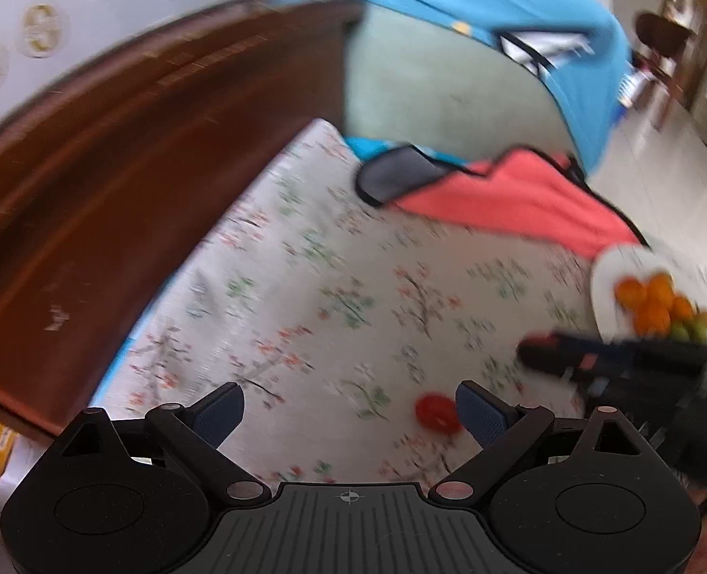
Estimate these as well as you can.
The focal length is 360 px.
which one closer to camera, the spot at (141,258) or the spot at (255,561)?
spot at (255,561)
For the spot at (49,245) and the spot at (264,85), which is farther from the camera?
spot at (264,85)
From the spot at (587,222), how far is the spot at (464,287) in cm?
16.2
Which lies at the greater depth: the spot at (587,222) or the spot at (414,305)?
spot at (587,222)
I'd like the distance from the camera to the spot at (464,287). Answer in cm.
26.0
